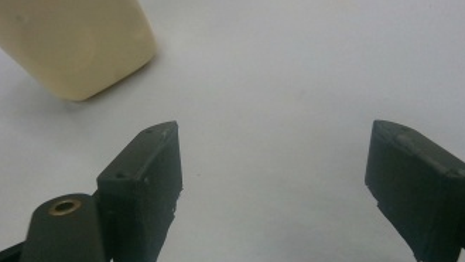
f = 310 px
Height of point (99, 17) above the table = 2.0 inches
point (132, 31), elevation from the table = 1.3 inches
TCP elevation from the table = 2.1 inches
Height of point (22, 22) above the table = 2.7 inches
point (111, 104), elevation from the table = 0.0 inches
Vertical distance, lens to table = 6.0 inches
